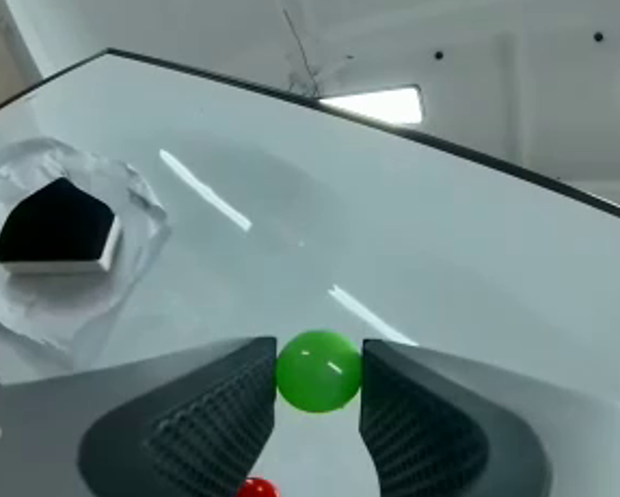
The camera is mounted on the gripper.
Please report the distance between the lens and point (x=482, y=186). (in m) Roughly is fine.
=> 0.34
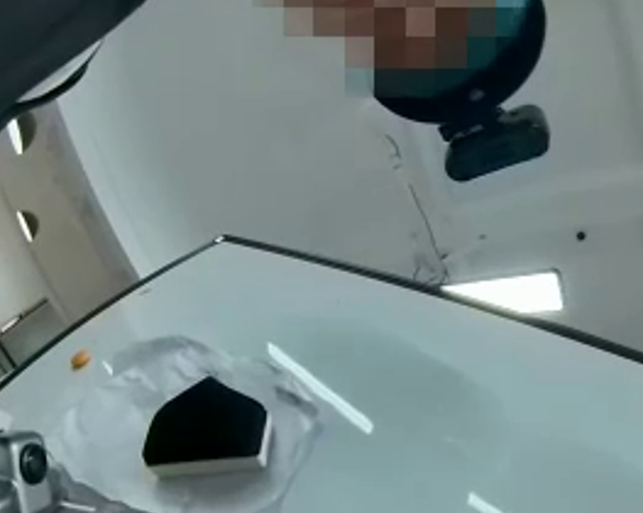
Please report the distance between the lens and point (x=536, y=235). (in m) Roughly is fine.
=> 2.24
